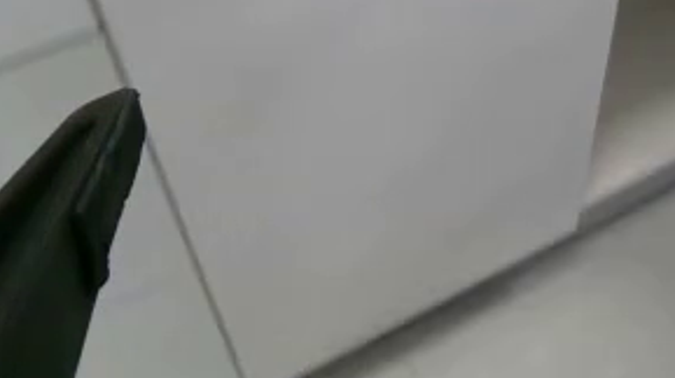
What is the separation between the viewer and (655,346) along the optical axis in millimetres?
836

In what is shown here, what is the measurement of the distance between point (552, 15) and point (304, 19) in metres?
0.218

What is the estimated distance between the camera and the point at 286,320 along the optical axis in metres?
0.676

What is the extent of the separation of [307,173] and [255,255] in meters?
0.081

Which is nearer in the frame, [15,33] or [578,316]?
[15,33]

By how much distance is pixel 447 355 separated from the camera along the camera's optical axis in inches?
33.84

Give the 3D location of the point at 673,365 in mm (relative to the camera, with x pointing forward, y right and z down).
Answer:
(818, 365, 192)

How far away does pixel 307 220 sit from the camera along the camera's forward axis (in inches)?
23.86

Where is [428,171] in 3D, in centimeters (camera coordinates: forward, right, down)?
(63.7, 7.6, -1.5)

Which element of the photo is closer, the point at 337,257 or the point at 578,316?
the point at 337,257

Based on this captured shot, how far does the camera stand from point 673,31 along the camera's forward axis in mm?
988

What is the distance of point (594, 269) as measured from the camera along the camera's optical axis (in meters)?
0.912

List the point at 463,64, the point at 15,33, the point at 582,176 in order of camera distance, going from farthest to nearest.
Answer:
the point at 582,176 → the point at 463,64 → the point at 15,33

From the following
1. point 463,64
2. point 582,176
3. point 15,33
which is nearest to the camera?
point 15,33

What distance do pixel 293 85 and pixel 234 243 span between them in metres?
0.141

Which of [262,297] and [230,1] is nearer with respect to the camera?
[230,1]

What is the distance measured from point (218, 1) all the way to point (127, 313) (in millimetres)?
258

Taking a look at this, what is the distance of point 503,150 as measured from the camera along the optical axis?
0.668 meters

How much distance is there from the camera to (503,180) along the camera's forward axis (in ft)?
2.284

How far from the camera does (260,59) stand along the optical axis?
1.602 feet

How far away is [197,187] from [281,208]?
7.6 cm

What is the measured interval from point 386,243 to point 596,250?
0.377 meters

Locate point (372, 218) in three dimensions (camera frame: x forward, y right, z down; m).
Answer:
(0.642, 0.029, 0.024)
